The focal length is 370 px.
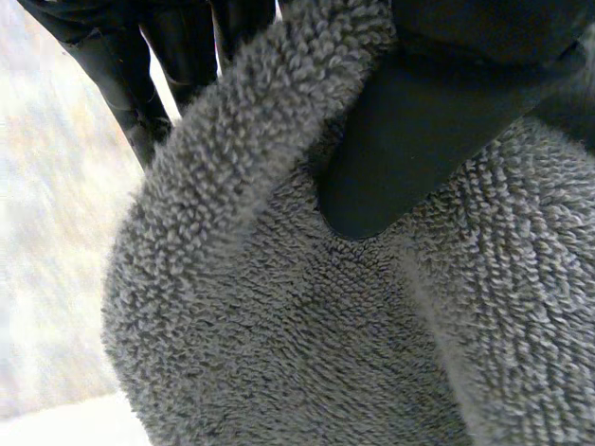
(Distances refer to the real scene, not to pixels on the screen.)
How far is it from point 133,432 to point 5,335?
0.808 feet

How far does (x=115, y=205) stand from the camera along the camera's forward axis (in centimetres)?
57.9

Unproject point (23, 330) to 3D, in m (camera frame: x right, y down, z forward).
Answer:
(-0.405, 0.158, 0.544)

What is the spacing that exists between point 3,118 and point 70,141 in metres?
0.092

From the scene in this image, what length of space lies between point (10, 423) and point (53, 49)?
0.557m

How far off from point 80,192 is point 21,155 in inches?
3.72

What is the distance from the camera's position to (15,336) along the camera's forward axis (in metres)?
0.542

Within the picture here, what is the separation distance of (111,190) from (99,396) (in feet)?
1.047

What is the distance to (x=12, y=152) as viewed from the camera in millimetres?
543

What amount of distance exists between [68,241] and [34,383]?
0.214 meters

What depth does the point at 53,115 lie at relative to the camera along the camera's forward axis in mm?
558

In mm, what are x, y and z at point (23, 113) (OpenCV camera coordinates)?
(-406, -163, 548)

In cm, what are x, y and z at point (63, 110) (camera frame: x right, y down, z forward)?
(-35.6, -17.1, 56.1)

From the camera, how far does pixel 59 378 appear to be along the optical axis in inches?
21.87

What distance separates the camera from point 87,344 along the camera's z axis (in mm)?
566

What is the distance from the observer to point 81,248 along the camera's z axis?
56.6 cm

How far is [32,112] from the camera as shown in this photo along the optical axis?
55.0 cm

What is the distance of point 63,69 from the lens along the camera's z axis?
1.839 feet
